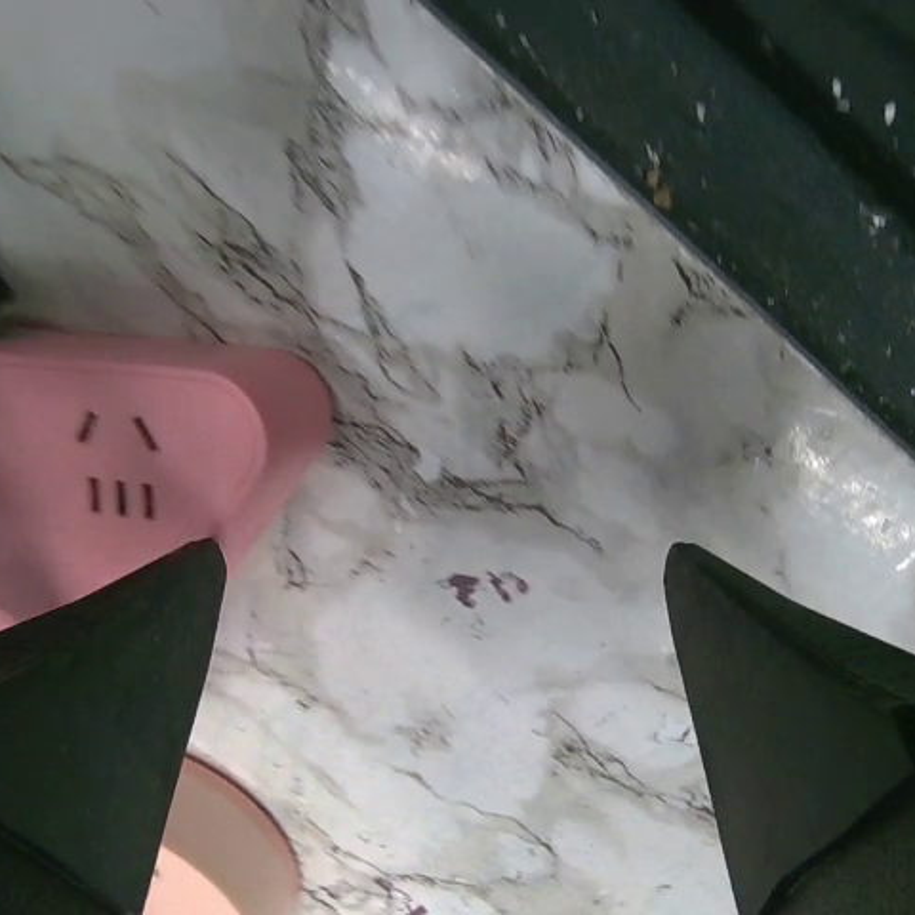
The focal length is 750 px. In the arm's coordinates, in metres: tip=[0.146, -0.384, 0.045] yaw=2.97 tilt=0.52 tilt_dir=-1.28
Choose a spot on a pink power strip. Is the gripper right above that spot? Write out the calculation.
Pink power strip: pixel (40, 466)
Going straight down, the gripper lands at: (479, 499)
Error right in the image: about -0.086 m
Error up in the image: about 0.015 m
Image right, in the arm's axes = (cos(yaw), sin(yaw)) = (cos(2.97), sin(2.97)) = (-0.985, 0.171)
Image up, in the arm's axes = (-sin(yaw), cos(yaw)) = (-0.171, -0.985)
Move = error right * image right + error up * image up = -0.086 * (-0.985, 0.171) + 0.015 * (-0.171, -0.985) = (0.082, -0.029) m
New position = tip + move = (0.146, -0.384) + (0.082, -0.029) = (0.228, -0.413) m
Length of the move = sqrt(0.082^2 + (-0.029)^2) = 0.087 m
Lined up (within 0.02 m)? 0.087 >= 0.02, so no
